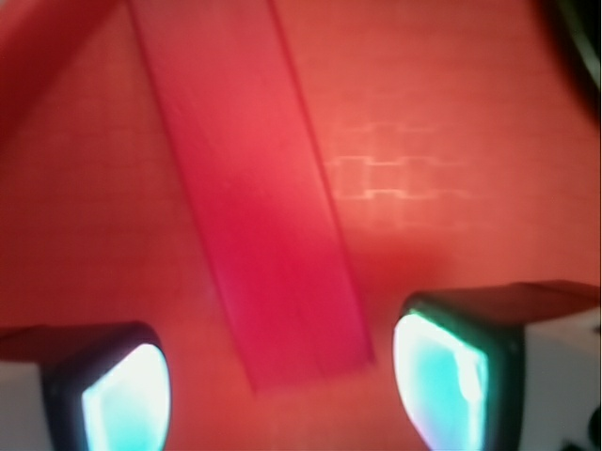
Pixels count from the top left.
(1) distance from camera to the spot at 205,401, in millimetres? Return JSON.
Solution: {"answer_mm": 108}
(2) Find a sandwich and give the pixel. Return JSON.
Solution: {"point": null}
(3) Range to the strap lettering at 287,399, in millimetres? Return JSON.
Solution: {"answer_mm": null}
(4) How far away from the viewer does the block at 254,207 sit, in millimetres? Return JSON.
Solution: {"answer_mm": 99}
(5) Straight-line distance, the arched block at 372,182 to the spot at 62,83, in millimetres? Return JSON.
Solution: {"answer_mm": null}
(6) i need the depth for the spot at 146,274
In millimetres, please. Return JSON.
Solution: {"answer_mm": 104}
